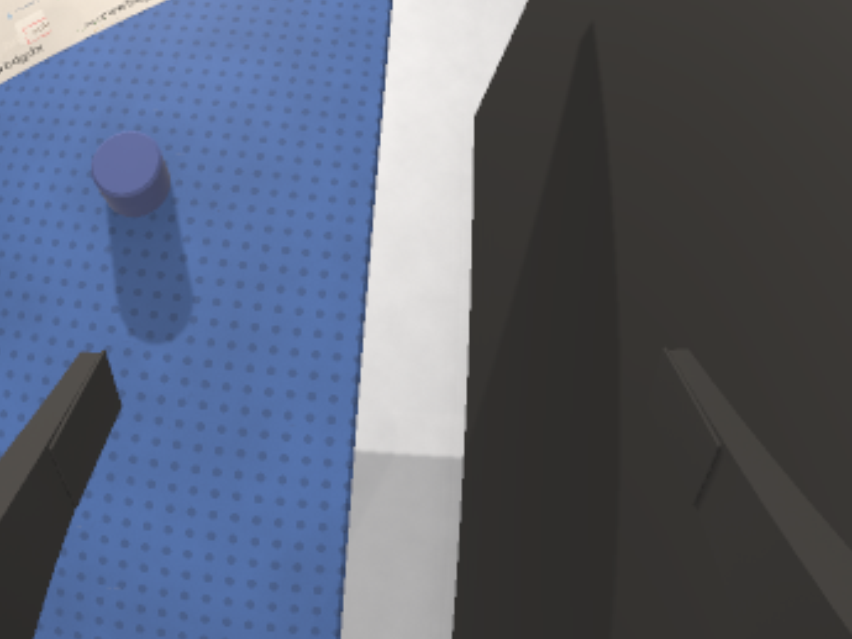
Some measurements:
Prompt: Whether the cylinder at (132,173) is to the gripper's right. Yes or no?
Response: no

Prompt: Point (119,637) - up or down from the gripper axis in the wrist image?
Response: down

Prompt: Point (312,201), relative to the gripper: left side or right side?
Response: left

Prompt: I need to center on point (119,637). Shift left or right?
Response: left

Prompt: Would the cylinder at (132,173) remain out ahead of the end effector after it moves 30 centimetres forward? Yes or no?
Response: no

Prompt: So how far away from us is point (312,201) in this picture? (Unit: centimetres) Digits only.
Response: 28.3

